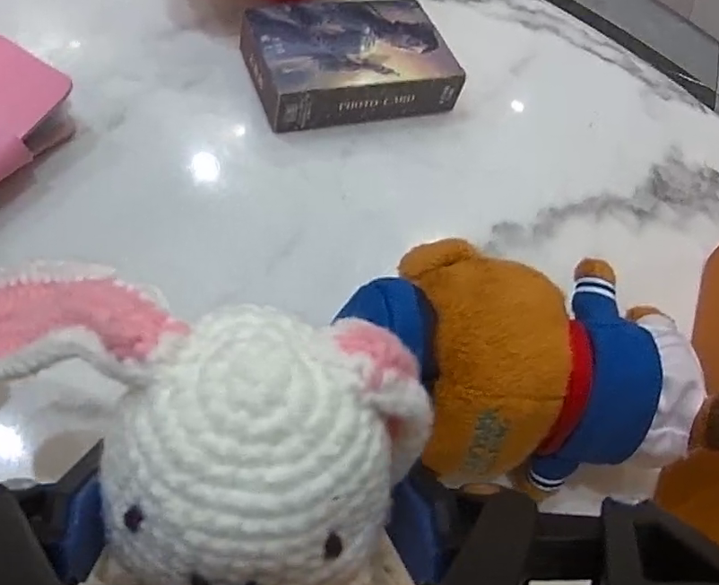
<question>Which is more close to camera, the spot at pixel x=441, y=301 or the spot at pixel x=107, y=347?</question>
<answer>The spot at pixel x=107, y=347.</answer>
<question>Which is more close to camera, the spot at pixel x=370, y=28 or the spot at pixel x=376, y=453?</question>
<answer>The spot at pixel x=376, y=453.</answer>
<question>Which is more close to camera, the spot at pixel x=309, y=570 or the spot at pixel x=555, y=309?</question>
<answer>The spot at pixel x=309, y=570.</answer>
<question>What's the depth to the spot at pixel x=129, y=555?</question>
<answer>10.0 centimeters.</answer>
<question>What's the as-the-crow-flies distance from the spot at pixel x=309, y=570 to the spot at pixel x=370, y=28?</question>
<answer>24.8 centimeters.</answer>
<question>How much is the distance from the spot at pixel x=441, y=301 to the spot at pixel x=129, y=555?</question>
<answer>11.4 centimeters.</answer>
<question>distance the spot at pixel x=107, y=347 and the spot at pixel x=376, y=453</question>
<answer>5.0 centimeters.</answer>
